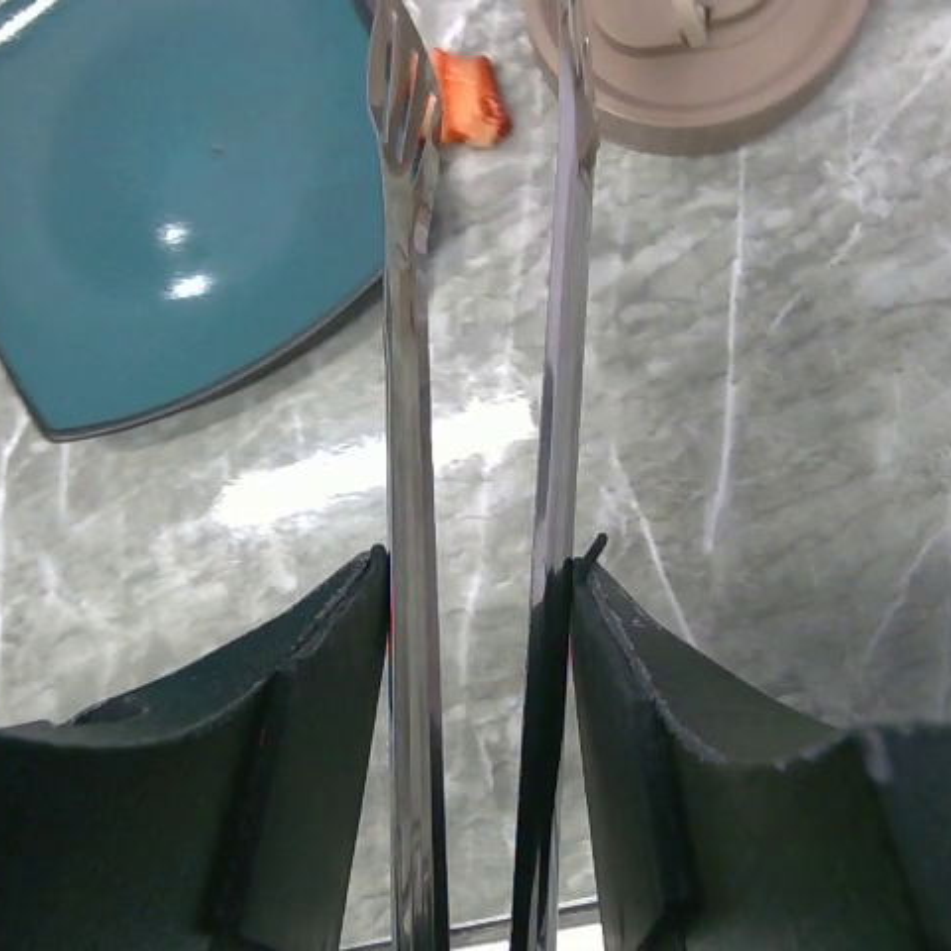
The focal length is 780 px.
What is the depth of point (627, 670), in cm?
9.1
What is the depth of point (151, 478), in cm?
30.4
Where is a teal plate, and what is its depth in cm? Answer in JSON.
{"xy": [153, 169], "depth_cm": 29.4}
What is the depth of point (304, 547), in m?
0.290
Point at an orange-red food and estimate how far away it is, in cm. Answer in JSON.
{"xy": [476, 117], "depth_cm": 27.3}
